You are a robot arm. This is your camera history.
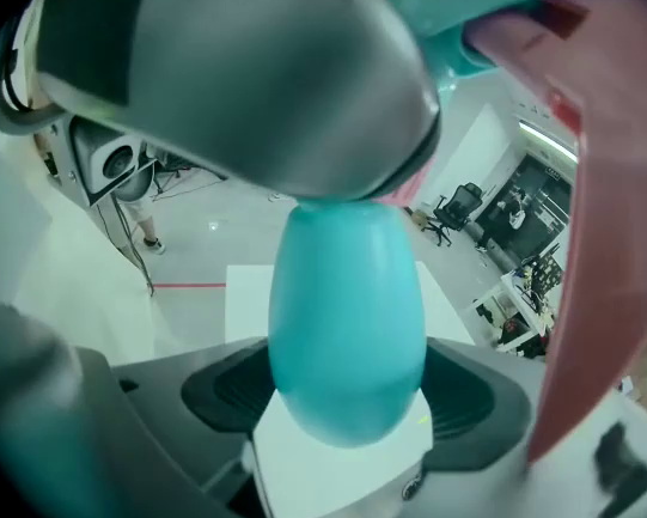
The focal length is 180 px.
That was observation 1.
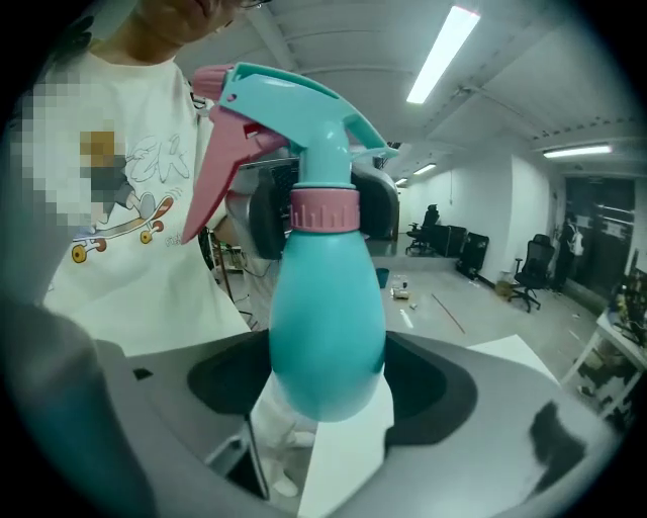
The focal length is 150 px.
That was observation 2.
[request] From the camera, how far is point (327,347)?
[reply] Close to 6.9 cm.
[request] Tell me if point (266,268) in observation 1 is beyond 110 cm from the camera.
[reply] No
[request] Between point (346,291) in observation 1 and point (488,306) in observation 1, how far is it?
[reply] ~293.9 cm
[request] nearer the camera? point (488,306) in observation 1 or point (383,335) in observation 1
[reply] Point (383,335) in observation 1 sits closer.
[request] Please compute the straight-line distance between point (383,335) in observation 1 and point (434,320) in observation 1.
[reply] roughly 66.2 cm
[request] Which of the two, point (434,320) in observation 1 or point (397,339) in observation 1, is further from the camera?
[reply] Point (434,320) in observation 1 sits farther back.
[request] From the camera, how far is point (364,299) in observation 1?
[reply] 6.9 cm or so.
